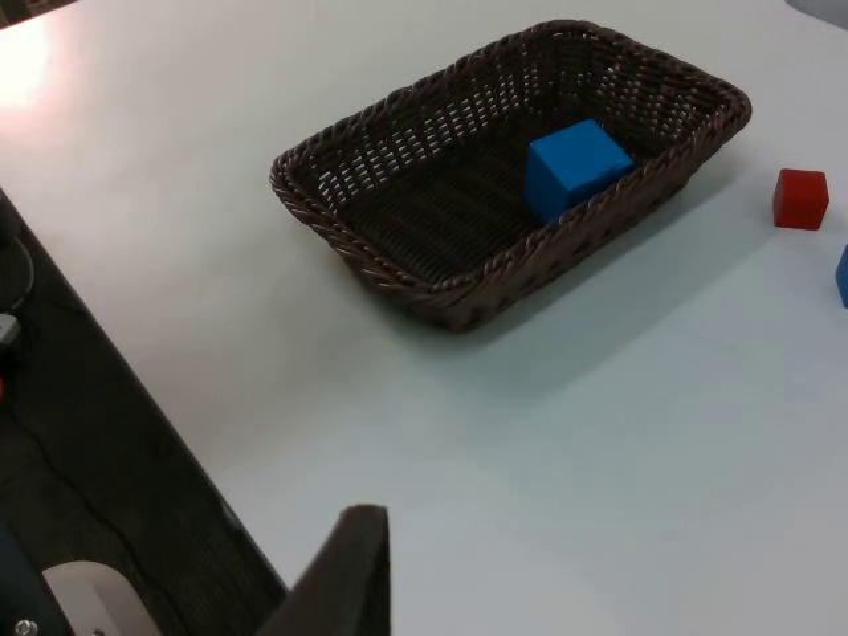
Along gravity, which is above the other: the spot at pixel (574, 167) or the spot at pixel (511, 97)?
The spot at pixel (574, 167).
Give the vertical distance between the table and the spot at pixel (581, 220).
~6.7 cm.
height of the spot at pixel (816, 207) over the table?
~2.0 cm.
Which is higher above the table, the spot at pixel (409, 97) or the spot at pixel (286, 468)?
The spot at pixel (409, 97).
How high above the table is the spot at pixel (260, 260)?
~0.0 cm.
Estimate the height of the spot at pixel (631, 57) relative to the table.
~6.0 cm.
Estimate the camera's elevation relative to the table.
~38.5 cm.
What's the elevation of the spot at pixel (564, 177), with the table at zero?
~6.3 cm.
